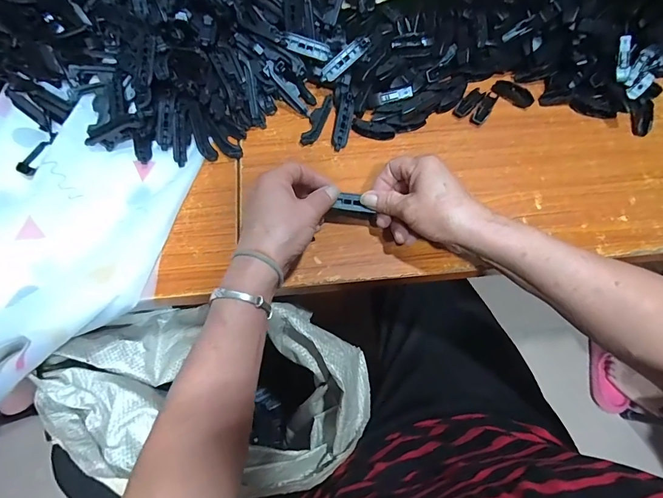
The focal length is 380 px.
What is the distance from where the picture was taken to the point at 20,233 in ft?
1.25

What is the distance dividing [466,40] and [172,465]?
0.53m

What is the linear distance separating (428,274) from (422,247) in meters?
0.03

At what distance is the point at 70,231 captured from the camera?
1.303ft

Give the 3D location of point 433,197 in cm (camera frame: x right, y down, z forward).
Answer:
(9.1, -4.6, 33.6)

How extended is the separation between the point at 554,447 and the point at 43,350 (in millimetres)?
520

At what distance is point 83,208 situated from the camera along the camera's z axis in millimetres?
409

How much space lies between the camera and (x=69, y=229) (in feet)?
1.30

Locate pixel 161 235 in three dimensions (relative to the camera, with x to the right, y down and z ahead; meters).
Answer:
(-0.187, -0.014, 0.416)

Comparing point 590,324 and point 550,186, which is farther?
point 550,186

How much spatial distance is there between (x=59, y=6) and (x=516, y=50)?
0.59 m

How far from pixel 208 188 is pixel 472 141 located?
1.041 ft

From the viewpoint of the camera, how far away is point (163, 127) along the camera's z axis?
1.457 ft

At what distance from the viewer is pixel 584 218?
1.363 ft

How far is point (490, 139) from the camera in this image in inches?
18.00

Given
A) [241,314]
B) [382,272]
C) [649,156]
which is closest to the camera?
[241,314]

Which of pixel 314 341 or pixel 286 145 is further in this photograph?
pixel 286 145

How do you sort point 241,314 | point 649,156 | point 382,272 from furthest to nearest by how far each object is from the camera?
1. point 649,156
2. point 382,272
3. point 241,314

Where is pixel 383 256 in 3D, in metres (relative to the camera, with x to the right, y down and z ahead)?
(0.056, 0.008, 0.405)

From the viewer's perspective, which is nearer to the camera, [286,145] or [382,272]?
[382,272]

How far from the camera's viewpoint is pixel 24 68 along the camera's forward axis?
1.503 ft

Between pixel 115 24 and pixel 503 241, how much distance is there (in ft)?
1.71

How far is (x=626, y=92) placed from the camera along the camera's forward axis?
0.46 meters
